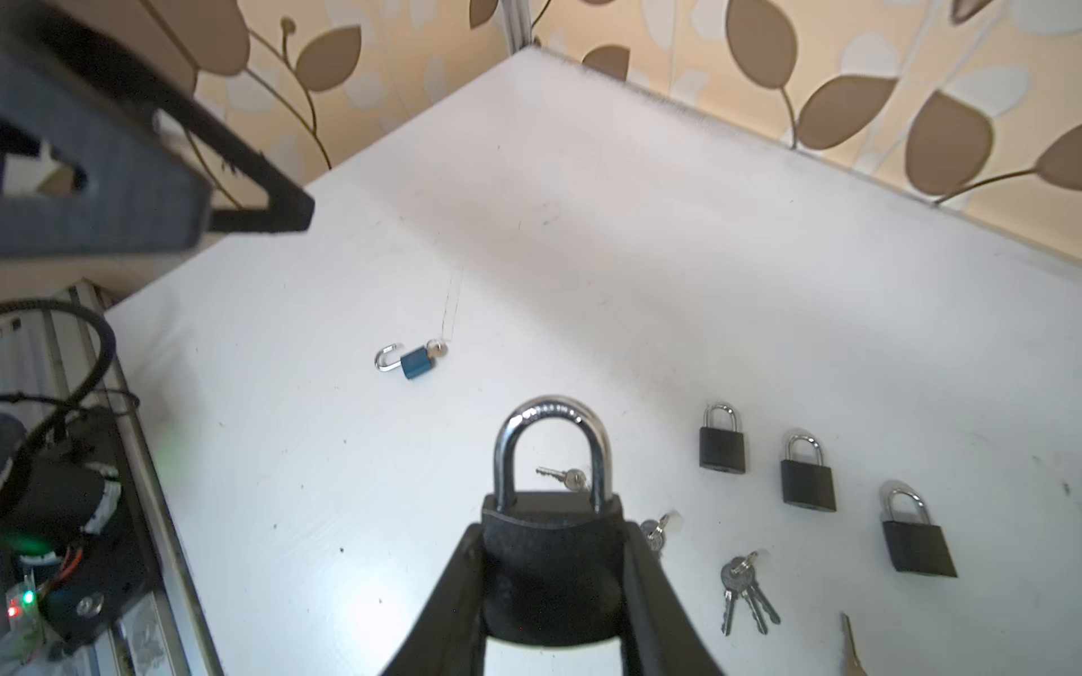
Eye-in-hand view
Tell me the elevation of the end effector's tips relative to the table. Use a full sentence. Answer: To bring its tips level with the table, the hand must descend 0.208 metres.
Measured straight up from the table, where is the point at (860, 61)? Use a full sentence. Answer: Relative to the table, the height of the point at (860, 61) is 0.087 metres.
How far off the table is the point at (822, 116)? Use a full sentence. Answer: Relative to the table, the height of the point at (822, 116) is 0.028 metres.
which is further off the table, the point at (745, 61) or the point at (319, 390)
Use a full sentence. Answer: Of the point at (745, 61) and the point at (319, 390), the point at (745, 61) is higher.
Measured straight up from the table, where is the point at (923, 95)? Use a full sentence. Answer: Measured up from the table, the point at (923, 95) is at 0.074 metres.
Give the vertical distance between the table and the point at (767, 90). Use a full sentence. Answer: Relative to the table, the height of the point at (767, 90) is 0.035 metres.
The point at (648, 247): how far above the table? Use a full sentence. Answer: Measured up from the table, the point at (648, 247) is at 0.000 metres.
